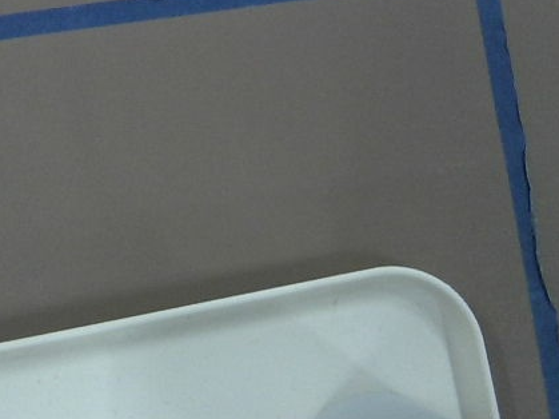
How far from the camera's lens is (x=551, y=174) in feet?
0.84

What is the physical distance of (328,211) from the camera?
24.8 centimetres

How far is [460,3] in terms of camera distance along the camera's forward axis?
0.830ft

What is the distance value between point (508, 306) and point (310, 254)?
0.269 feet

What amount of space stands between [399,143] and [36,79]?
5.78 inches

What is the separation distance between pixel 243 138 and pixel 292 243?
46 mm

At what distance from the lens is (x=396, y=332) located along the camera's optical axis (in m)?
0.25

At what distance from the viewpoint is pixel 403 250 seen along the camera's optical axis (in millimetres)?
250

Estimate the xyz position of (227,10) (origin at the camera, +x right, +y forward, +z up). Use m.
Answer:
(-0.021, 0.246, 0.080)

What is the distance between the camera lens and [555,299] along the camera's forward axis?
0.835 ft

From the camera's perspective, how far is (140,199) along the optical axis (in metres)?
0.24

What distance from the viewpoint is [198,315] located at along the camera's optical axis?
238mm

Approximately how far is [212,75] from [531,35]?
0.13 m

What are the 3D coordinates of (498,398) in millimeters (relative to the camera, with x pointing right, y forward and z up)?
(86, 253, -74)

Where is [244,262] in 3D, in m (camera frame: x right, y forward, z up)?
(-0.014, 0.246, -0.021)

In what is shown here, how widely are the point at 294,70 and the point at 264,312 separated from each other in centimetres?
9.7

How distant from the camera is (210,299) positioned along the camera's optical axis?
24.4cm
